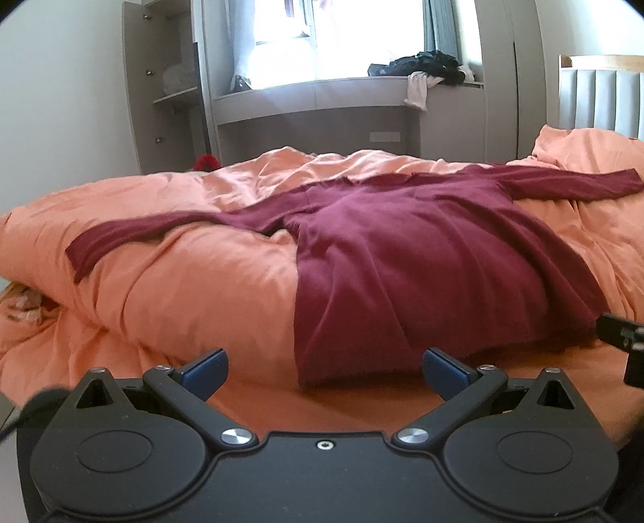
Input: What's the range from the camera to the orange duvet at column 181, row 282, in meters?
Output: Looks like 0.333 m.
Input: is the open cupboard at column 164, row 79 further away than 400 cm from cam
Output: no
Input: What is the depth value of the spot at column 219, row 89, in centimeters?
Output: Roughly 173.4 cm from the viewpoint.
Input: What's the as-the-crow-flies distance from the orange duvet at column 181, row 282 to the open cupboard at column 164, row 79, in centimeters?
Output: Just about 239.6 cm.
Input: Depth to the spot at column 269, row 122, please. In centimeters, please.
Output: About 224.7 cm.
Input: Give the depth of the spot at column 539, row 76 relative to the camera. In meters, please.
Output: Somewhere near 1.411 m.
